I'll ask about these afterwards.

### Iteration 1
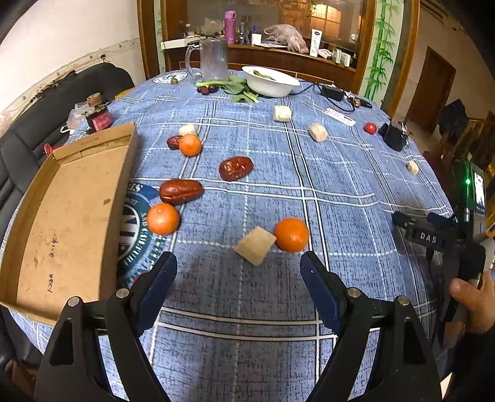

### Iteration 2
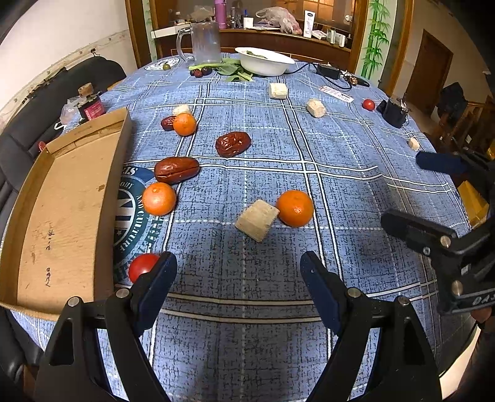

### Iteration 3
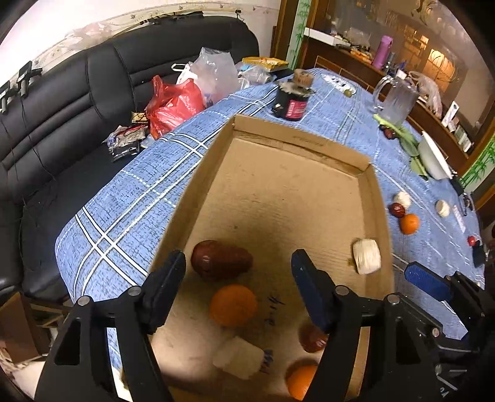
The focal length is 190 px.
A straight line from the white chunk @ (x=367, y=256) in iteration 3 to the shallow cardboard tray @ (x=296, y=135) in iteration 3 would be 17 centimetres long.
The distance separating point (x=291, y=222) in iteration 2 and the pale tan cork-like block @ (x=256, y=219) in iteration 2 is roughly 3 centimetres.
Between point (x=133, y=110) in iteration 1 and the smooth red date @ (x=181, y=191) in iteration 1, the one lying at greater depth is point (x=133, y=110) in iteration 1.
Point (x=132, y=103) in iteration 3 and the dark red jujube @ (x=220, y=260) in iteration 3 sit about 91 centimetres from each other.
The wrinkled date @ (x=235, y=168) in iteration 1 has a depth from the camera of 22 centimetres.
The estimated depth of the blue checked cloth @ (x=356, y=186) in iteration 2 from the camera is 20 centimetres.
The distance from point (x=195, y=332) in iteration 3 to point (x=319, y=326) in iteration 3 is 11 centimetres.
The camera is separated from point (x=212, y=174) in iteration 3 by 20 centimetres.
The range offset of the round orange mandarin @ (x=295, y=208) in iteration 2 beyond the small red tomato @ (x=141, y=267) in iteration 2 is 3 centimetres.
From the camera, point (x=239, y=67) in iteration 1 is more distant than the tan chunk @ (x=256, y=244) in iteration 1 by 72 centimetres.
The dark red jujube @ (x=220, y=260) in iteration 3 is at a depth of 14 centimetres.
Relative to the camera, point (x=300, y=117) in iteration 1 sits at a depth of 36 centimetres.
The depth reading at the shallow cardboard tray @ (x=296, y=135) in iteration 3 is 23 centimetres.
